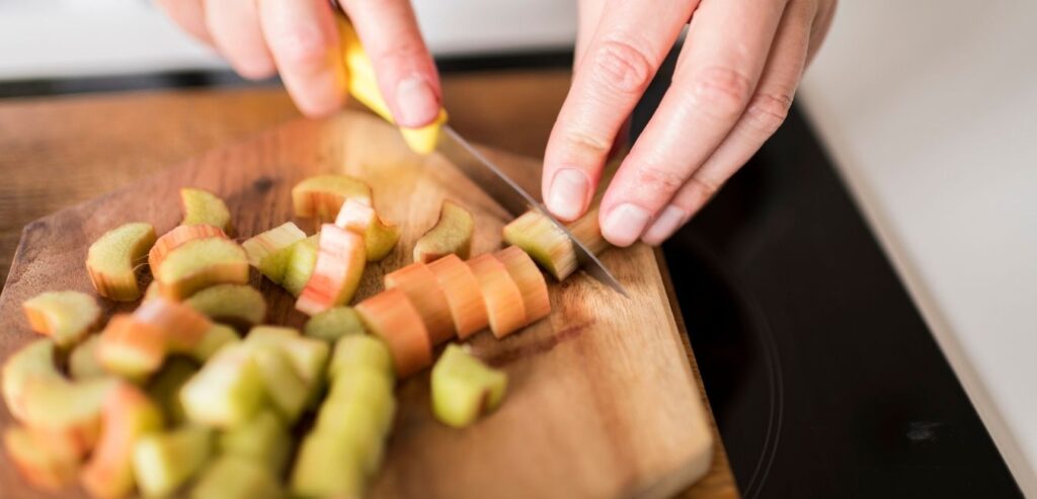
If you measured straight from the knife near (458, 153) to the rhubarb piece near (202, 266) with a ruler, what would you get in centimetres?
10.2 centimeters

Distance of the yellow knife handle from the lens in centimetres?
39.1 centimeters

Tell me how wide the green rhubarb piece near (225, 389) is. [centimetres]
2.2 centimeters

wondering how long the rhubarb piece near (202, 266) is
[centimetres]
2.6 centimeters

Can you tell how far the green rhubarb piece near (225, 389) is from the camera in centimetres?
29.7 centimeters

